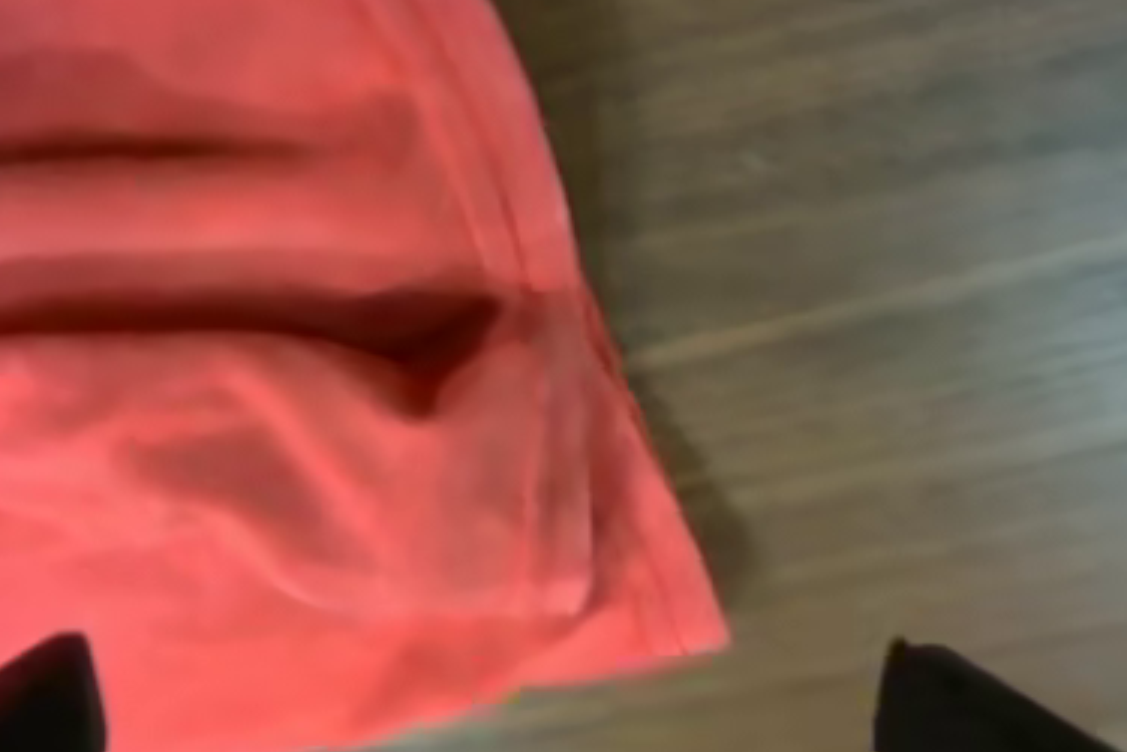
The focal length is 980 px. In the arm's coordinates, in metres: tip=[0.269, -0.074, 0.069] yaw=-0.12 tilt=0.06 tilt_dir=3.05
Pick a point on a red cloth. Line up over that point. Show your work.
Red cloth: pixel (94, 344)
Where the gripper would land: (535, 390)
Offset right in the image ≈ -0.069 m
Offset up in the image ≈ 0.006 m
Image right, in the arm's axes = (cos(yaw), sin(yaw)) = (cos(-0.12), sin(-0.12)) = (0.993, -0.120)
Image up, in the arm's axes = (-sin(yaw), cos(yaw)) = (0.120, 0.993)
Move = offset right × image right + offset up × image up = -0.069 × (0.993, -0.120) + 0.006 × (0.120, 0.993) = (-0.068, 0.014) m
New position = tip + move = (0.269, -0.074) + (-0.068, 0.014) = (0.201, -0.060) m
Distance to move = √((-0.068)² + 0.014²) = 0.069 m
Lined up before moving (within 0.02 m)? 0.069 ≥ 0.02, so no
